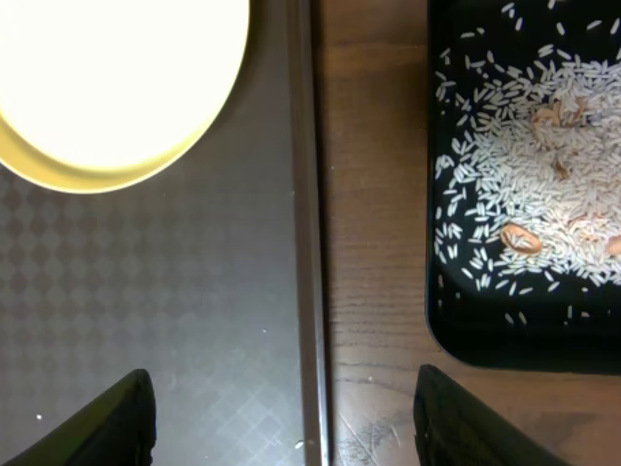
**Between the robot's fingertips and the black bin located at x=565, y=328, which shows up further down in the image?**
the robot's fingertips

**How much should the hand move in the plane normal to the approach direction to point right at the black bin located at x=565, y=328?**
right: 0.144 m; down: 0.058 m

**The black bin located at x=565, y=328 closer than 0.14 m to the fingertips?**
no

